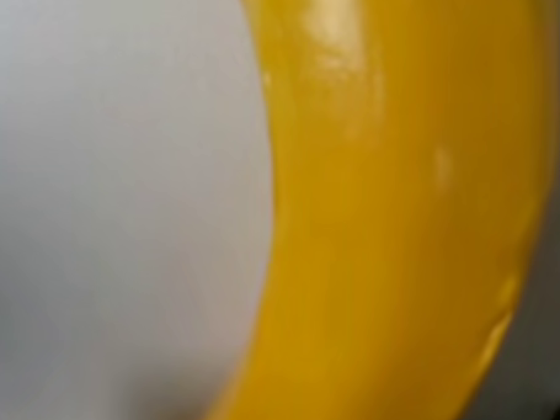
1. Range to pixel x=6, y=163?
The distance between the camera and pixel x=6, y=163 comes out to 4.8 in.
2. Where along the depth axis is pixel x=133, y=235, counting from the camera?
Pixel x=133, y=235 sits 4.9 in from the camera.
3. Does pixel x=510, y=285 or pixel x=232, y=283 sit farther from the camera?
Seen from the camera, of pixel x=510, y=285 and pixel x=232, y=283 the further one is pixel x=232, y=283.
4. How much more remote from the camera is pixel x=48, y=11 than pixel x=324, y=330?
Measured from the camera, pixel x=48, y=11 sits behind pixel x=324, y=330 by 1.0 in.
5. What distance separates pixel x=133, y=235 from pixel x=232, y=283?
The estimated distance from pixel x=232, y=283 to pixel x=133, y=235 is 0.7 in.
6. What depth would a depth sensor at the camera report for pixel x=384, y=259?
Pixel x=384, y=259 lies at roughly 3.3 in from the camera.
